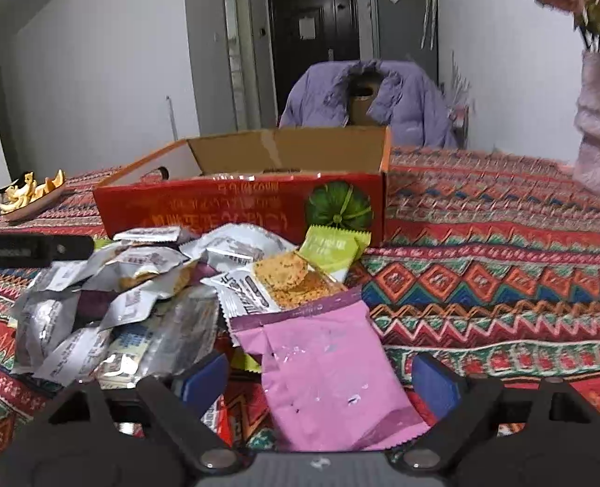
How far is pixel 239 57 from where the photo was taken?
11.411 ft

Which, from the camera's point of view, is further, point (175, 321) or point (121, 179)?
point (121, 179)

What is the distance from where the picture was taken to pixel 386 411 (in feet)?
0.461

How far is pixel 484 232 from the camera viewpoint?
0.997 feet

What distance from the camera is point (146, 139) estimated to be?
282.6cm

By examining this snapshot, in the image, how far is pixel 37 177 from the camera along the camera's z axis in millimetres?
3239

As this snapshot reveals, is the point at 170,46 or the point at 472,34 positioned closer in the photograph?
the point at 472,34

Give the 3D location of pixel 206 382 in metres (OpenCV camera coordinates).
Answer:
(-0.032, 0.046, 0.107)

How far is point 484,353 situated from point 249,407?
141mm

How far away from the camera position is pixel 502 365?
16.7 cm

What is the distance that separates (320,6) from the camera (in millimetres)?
3810

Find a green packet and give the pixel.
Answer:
(330, 246)

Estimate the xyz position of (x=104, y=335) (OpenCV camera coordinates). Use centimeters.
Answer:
(-14.0, 6.2, 21.1)

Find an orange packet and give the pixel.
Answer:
[288,279]

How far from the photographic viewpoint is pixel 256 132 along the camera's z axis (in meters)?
0.505

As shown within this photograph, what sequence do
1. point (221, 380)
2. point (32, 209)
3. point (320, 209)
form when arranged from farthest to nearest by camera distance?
point (32, 209)
point (320, 209)
point (221, 380)

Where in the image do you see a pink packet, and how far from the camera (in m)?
(330, 372), 0.154 m

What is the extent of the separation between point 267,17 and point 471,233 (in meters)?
4.830

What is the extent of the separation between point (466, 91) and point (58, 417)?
2.125 m

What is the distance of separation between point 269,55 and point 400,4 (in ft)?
7.756
